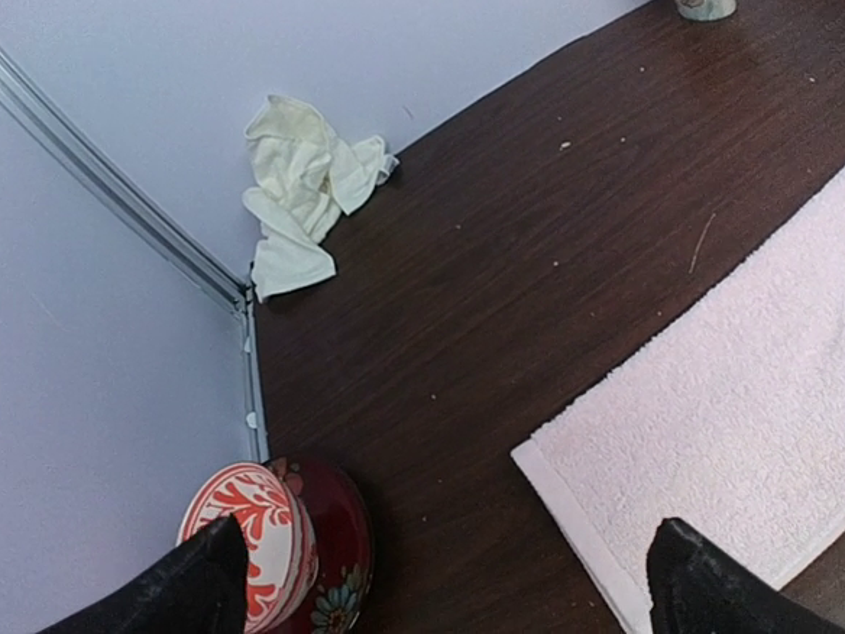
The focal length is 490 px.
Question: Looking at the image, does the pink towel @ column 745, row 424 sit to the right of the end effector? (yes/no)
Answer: yes

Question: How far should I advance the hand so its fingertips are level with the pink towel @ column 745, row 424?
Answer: 11.2 cm ahead.

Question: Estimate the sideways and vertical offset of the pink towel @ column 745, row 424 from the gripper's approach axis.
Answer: The gripper should go 15.9 cm to the right and 6.4 cm down.

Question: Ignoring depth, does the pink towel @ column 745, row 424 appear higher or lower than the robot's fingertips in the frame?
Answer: In the frame, the pink towel @ column 745, row 424 appears higher than the robot's fingertips.

